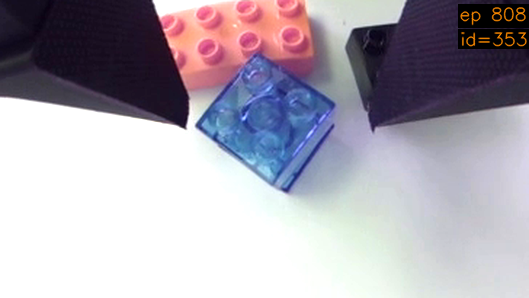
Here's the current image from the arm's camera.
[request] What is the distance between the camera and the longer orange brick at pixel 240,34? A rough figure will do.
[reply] 120 millimeters
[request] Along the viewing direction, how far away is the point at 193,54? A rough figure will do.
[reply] 123 millimeters
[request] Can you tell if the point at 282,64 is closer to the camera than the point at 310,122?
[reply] no
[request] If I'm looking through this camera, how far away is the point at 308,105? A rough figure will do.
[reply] 98 millimeters
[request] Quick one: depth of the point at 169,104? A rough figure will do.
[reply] 103 millimeters
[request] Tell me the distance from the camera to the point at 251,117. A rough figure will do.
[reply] 98 millimeters
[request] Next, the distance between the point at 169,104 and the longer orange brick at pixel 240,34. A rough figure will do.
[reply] 40 millimeters
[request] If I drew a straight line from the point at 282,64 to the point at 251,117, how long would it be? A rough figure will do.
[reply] 38 millimeters
